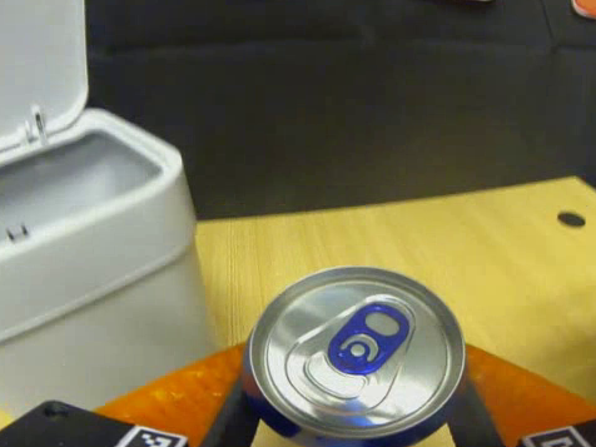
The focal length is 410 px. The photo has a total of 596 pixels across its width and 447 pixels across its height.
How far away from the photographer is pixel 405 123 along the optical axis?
54.3 cm

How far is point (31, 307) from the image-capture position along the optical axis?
17.4 centimetres

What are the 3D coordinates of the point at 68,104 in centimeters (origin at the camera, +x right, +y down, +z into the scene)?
(-22.1, -11.5, 31.8)

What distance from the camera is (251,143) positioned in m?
0.53

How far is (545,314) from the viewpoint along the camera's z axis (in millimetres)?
407

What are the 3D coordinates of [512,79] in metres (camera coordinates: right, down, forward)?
(0.321, -0.239, 0.502)

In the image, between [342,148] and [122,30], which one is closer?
[122,30]

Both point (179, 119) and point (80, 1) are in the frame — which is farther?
point (179, 119)

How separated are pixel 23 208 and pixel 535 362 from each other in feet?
1.78

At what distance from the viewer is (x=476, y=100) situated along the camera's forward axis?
0.53 metres

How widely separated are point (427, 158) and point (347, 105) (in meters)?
0.17

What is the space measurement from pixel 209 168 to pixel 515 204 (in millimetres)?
502

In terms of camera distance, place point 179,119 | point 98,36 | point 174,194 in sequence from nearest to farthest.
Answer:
point 174,194, point 98,36, point 179,119

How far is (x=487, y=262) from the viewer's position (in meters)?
0.51

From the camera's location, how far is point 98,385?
0.23m

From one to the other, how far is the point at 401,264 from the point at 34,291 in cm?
43.8

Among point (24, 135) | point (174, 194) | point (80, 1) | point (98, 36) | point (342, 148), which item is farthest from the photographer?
point (342, 148)

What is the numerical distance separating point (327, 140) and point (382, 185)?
0.442 ft

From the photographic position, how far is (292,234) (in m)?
0.58

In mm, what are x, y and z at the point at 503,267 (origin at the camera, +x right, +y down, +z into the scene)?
(274, 76, 490)

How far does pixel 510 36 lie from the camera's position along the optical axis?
17.67 inches

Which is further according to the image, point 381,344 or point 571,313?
point 571,313

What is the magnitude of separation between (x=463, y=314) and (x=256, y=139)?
36.7cm
